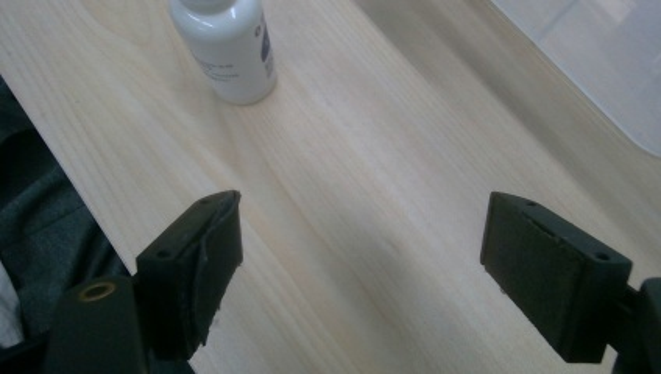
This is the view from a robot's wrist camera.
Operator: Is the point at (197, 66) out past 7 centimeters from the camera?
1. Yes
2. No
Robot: 1
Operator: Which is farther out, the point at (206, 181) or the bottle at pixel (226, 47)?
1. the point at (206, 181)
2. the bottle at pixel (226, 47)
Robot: 1
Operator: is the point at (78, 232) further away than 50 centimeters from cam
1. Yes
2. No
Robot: 2
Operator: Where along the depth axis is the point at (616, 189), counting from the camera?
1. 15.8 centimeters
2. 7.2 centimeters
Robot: 1
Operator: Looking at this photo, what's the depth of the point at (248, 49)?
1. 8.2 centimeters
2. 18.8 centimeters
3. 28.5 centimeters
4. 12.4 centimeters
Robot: 4
